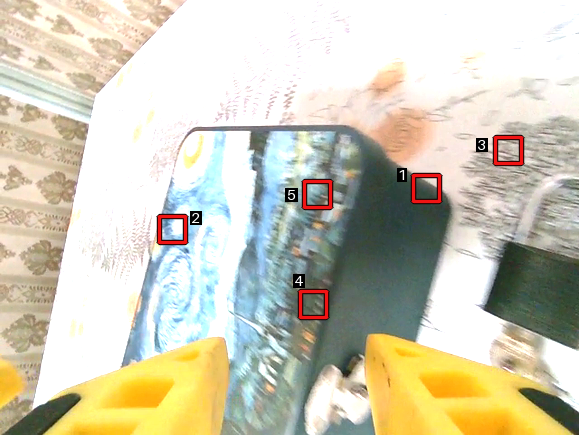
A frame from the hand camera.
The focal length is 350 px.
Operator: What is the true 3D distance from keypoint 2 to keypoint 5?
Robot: 99 mm
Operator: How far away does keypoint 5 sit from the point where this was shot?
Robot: 116 mm
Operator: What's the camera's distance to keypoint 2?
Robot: 183 mm
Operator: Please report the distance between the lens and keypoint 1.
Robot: 140 mm
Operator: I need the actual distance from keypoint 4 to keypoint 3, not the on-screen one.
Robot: 107 mm
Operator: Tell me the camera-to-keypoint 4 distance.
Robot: 109 mm
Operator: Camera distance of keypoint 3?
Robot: 146 mm
